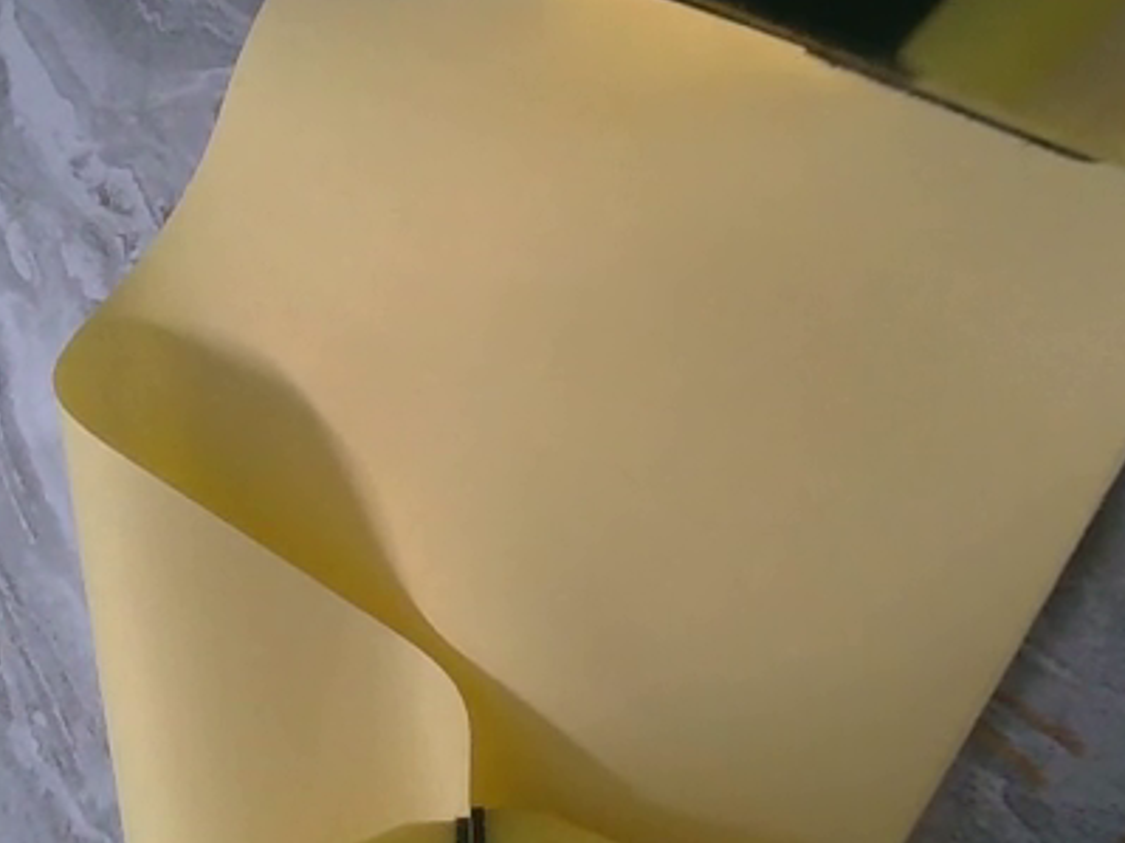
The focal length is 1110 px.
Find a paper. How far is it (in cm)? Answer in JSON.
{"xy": [590, 367], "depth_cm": 9.7}
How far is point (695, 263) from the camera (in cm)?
9.4
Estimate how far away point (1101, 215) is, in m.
0.079
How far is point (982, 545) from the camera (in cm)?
8.1
